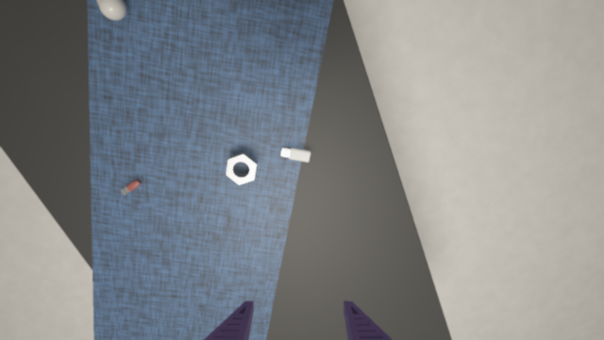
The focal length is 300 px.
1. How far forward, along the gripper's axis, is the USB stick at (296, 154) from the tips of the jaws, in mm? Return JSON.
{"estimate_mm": 283}
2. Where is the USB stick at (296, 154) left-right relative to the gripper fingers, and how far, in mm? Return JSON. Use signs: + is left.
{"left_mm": 4}
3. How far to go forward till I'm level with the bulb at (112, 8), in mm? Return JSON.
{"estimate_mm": 255}
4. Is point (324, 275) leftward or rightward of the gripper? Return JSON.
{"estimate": "right"}
